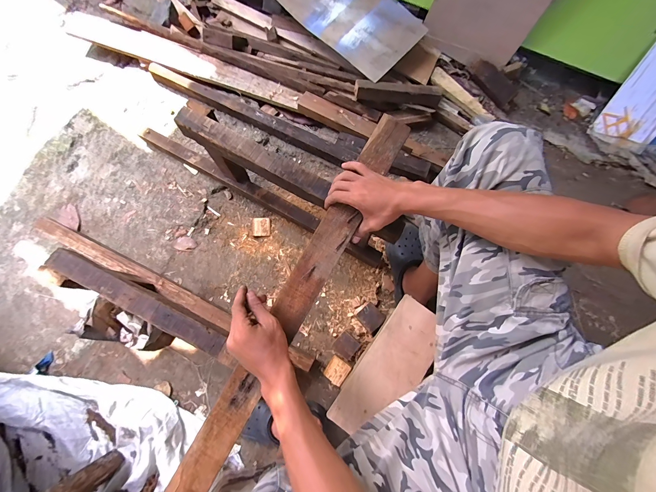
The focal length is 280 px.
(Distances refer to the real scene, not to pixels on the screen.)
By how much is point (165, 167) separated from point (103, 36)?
0.55 m

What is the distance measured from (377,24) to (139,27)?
2.784 feet

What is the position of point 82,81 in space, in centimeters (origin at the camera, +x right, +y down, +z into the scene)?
(-91.8, -61.8, 105.0)

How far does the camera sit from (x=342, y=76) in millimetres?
940

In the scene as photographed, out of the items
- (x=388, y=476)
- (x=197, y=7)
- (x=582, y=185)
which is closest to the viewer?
(x=388, y=476)

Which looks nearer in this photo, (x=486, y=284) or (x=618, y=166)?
(x=486, y=284)

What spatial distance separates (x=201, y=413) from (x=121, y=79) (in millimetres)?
1175

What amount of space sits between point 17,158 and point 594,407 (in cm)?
154.4

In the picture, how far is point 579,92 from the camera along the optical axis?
103.4 centimetres

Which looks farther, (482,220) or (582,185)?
(582,185)

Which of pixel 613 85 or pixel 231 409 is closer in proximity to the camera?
pixel 231 409

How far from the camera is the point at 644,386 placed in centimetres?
23.2

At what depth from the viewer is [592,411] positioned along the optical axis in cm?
25.4

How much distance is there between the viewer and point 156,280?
78.6 centimetres

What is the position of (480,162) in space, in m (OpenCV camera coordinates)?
(0.238, -0.131, 0.437)

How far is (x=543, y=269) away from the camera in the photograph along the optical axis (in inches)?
16.23

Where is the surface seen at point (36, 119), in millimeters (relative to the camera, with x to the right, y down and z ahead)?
(-1052, -455, 1010)

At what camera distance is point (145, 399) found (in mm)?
739

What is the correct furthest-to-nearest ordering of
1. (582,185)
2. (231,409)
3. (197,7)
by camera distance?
(197,7), (582,185), (231,409)

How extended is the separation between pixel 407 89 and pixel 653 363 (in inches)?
35.58

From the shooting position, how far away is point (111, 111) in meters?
0.98

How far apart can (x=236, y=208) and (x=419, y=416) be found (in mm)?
774

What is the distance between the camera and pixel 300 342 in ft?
2.69
